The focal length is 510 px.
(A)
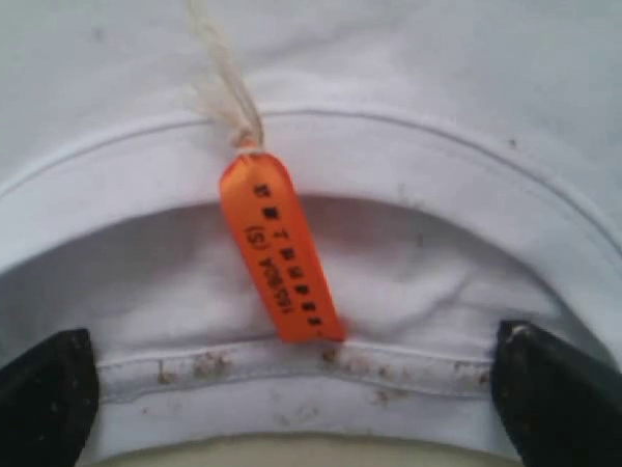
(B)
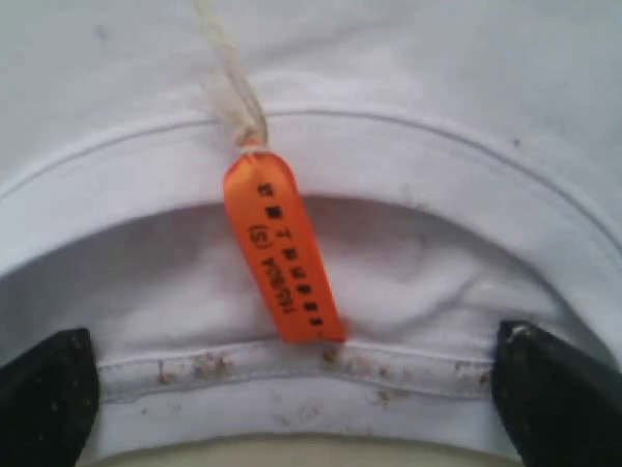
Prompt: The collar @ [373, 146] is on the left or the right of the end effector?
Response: Right

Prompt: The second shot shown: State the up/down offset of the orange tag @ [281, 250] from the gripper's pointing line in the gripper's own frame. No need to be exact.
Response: Up 0.03 m

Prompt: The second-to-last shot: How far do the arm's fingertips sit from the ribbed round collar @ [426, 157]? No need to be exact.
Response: 0.06 m

